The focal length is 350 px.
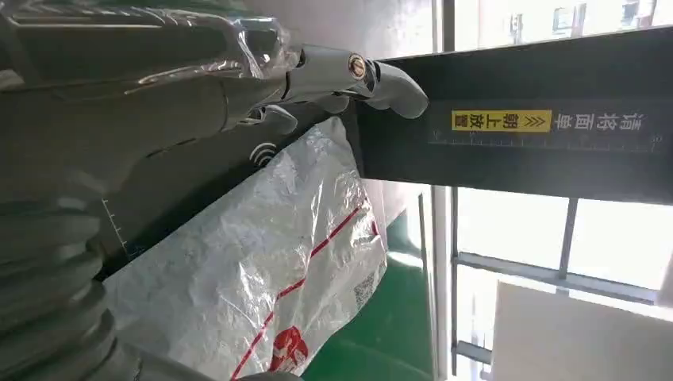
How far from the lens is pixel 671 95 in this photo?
0.253 metres

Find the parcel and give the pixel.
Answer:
[263, 271]
